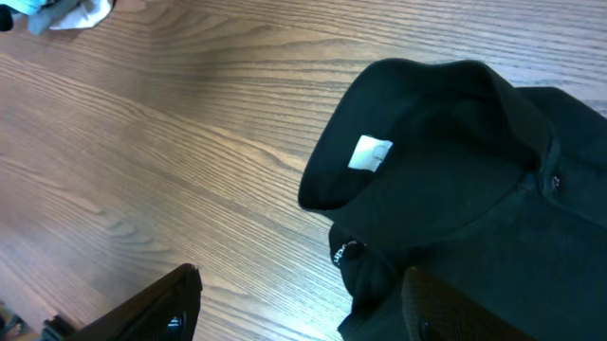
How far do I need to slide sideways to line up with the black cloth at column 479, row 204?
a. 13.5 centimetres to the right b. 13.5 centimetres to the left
a
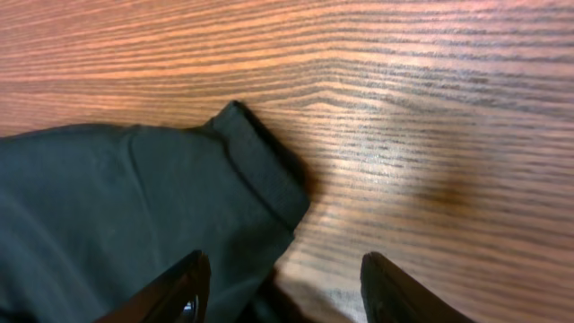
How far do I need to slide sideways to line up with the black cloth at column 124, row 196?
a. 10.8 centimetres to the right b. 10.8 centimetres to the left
b
